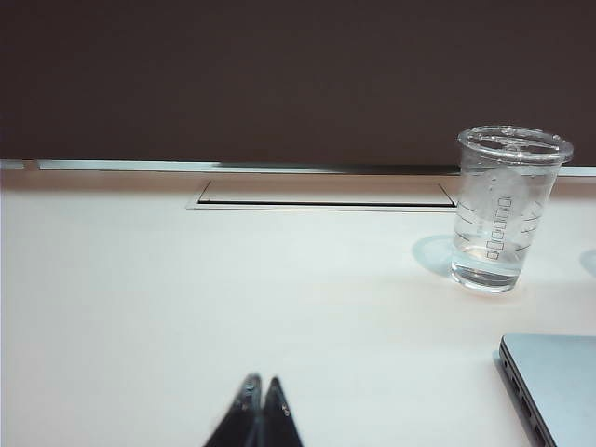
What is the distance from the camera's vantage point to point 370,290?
0.431 m

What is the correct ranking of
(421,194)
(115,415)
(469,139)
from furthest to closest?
(421,194), (469,139), (115,415)

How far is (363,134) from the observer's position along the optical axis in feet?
2.271

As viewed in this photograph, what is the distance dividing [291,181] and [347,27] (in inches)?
9.86

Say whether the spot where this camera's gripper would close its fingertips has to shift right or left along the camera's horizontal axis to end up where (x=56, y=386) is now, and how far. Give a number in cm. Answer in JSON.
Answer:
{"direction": "left", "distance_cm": 17.7}

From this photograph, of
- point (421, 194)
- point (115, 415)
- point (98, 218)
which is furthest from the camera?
point (421, 194)

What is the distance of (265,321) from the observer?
15.16 inches

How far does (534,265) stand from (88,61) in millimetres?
675

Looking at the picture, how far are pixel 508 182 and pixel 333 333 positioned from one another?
20.2cm

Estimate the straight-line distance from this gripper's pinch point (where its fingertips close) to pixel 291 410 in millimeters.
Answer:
225

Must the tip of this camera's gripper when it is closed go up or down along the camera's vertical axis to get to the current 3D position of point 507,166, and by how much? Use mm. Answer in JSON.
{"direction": "up", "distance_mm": 88}

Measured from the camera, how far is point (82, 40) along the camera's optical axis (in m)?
0.626

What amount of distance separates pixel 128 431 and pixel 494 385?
264 millimetres

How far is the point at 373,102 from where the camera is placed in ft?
2.181

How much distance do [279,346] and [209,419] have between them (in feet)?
0.275

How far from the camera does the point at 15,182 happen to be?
696 mm

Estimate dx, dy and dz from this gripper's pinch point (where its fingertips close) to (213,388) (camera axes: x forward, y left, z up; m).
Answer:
(0.221, 0.059, -0.084)

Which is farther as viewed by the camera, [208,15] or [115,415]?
[208,15]

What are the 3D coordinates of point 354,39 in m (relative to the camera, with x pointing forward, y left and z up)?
(0.617, -0.070, 0.269)

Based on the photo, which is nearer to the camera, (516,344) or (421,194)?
(516,344)

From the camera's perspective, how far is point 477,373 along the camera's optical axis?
1.088ft

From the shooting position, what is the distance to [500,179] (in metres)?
0.373

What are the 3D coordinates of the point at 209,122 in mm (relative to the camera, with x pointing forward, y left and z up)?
(687, 157, 166)

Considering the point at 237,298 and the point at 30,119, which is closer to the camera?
the point at 237,298

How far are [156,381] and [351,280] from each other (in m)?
0.212

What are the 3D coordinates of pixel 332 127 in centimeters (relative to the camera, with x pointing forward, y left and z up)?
(68.6, -4.4, 15.9)

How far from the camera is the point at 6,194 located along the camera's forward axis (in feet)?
2.132
